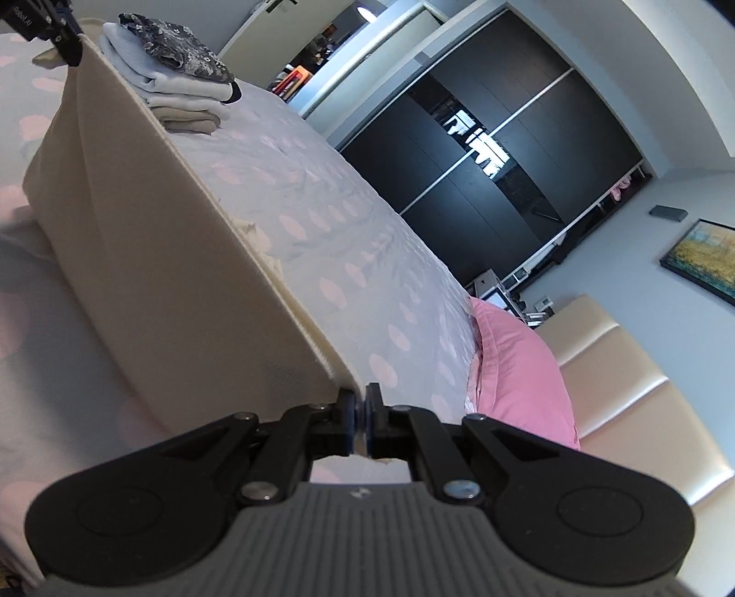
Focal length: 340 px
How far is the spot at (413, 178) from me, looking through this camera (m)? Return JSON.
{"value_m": 2.496}
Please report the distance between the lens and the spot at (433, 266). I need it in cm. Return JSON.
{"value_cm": 148.7}
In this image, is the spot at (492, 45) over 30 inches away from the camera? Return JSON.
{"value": true}
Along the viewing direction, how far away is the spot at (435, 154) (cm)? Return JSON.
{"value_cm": 239.3}
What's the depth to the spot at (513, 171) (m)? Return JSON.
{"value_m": 2.269}
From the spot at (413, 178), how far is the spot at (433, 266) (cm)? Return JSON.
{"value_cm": 129.9}
